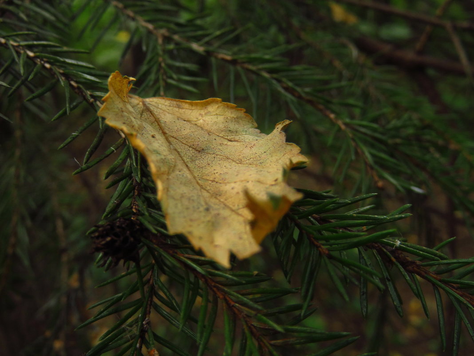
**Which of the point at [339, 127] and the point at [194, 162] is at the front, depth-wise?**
point at [194, 162]

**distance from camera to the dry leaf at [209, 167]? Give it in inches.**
4.1

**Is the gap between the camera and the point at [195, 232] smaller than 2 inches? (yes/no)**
No

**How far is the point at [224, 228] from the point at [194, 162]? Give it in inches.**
0.9

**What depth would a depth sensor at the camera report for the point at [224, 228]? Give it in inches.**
3.5

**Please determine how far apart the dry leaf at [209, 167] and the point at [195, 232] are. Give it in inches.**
0.9

